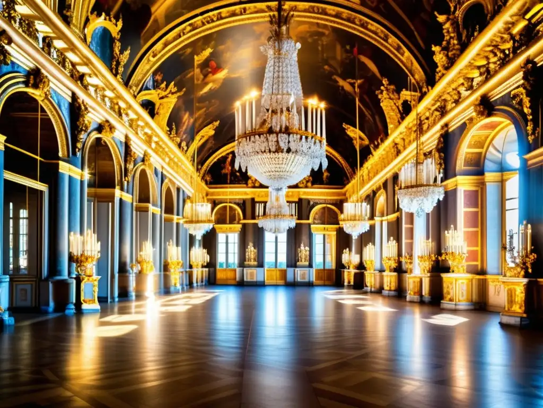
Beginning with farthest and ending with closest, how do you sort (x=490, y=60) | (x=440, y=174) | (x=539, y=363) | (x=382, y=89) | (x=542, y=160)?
(x=382, y=89), (x=440, y=174), (x=490, y=60), (x=542, y=160), (x=539, y=363)

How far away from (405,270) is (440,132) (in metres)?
6.41

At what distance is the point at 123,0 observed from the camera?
13.9 meters

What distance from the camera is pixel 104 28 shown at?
14031 mm

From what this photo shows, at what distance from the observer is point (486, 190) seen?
45.8 feet

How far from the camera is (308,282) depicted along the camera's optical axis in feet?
104

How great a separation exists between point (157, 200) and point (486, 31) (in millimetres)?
13796

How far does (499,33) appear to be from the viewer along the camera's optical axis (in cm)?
1094

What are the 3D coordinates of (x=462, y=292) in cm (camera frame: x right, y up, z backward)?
(492, -229, -1365)

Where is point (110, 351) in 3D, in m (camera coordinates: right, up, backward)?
(-2.14, -1.96, -7.01)

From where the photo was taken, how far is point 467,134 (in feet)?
44.1

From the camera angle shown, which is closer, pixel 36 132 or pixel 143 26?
pixel 36 132

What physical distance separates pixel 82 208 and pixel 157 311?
3.17 meters

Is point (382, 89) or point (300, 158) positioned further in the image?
point (382, 89)

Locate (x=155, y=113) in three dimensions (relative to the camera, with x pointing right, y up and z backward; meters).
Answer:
(-4.37, 3.39, -19.95)

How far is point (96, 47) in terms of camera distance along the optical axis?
1377cm

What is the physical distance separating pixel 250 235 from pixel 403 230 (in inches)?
549

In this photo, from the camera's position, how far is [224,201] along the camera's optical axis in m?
32.5

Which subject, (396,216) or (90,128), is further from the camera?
(396,216)

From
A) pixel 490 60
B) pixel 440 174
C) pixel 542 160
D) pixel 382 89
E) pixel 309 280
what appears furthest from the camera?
pixel 309 280

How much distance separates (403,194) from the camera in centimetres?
1238

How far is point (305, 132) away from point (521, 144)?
4398mm

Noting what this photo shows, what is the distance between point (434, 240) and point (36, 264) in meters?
10.8
